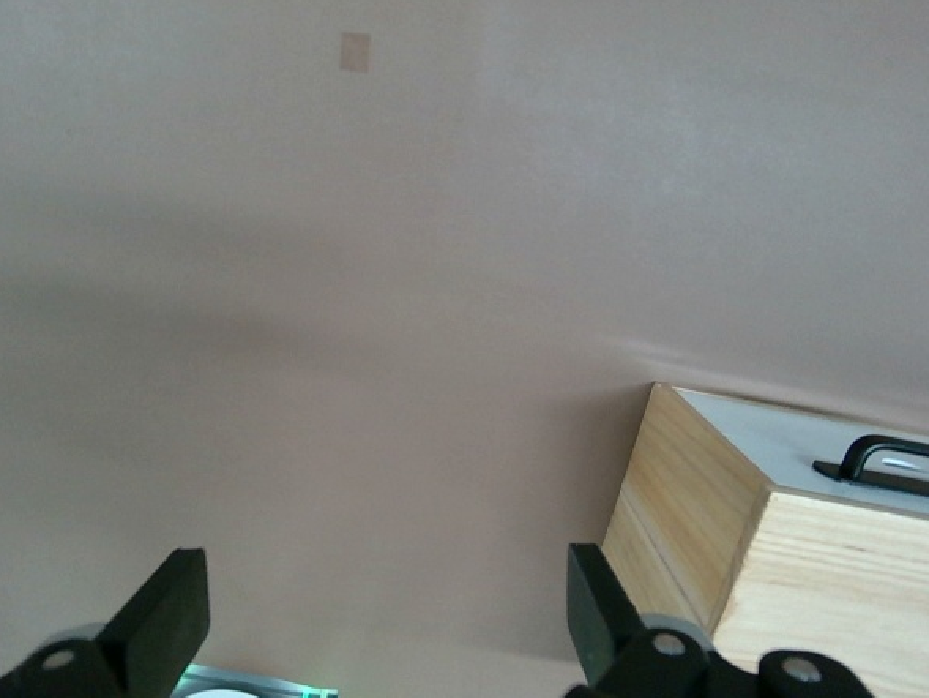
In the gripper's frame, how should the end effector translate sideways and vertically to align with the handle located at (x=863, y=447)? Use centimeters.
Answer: right: 31.8, down: 4.7
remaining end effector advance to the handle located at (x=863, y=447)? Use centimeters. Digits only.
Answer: 26.2
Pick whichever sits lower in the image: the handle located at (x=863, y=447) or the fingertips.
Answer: the fingertips
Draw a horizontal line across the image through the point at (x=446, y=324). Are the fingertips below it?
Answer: yes
